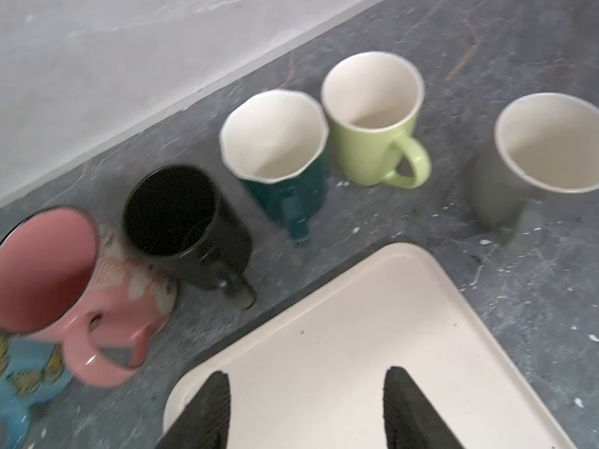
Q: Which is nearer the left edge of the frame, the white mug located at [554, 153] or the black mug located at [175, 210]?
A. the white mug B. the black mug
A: B. the black mug
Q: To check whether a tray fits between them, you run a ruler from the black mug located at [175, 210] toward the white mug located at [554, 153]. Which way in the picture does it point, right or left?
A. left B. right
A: B. right
